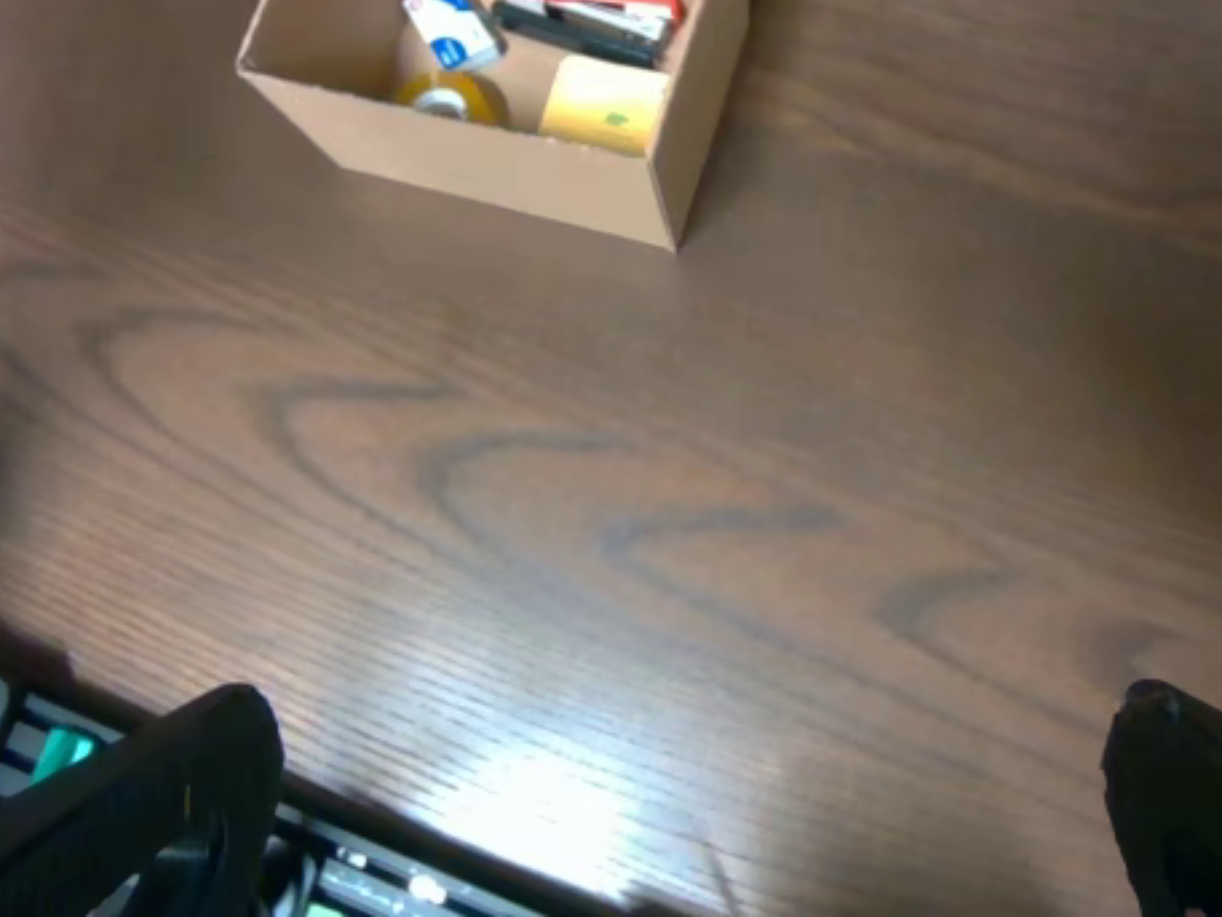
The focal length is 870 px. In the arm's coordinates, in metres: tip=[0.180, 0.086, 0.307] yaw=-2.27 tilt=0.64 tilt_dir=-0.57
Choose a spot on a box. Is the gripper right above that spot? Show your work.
Box: at (332, 49)
Where the gripper would land: (748, 642)
Error right in the picture ≈ -0.199 m
Error up in the picture ≈ 0.283 m
Picture right, in the arm's axes = (cos(yaw), sin(yaw)) = (cos(-2.27), sin(-2.27)) = (-0.644, -0.765)
Picture up, in the arm's axes = (-sin(yaw), cos(yaw)) = (0.765, -0.644)
Move = error right × picture right + error up × picture up = -0.199 × (-0.644, -0.765) + 0.283 × (0.765, -0.644) = (0.345, -0.030) m
Goal = tip + move = (0.180, 0.086) + (0.345, -0.030) = (0.525, 0.056) m
Length of the move = √(0.345² + (-0.030)²) = 0.346 m
Lined up (within 0.02 m)? 0.346 ≥ 0.02, so no
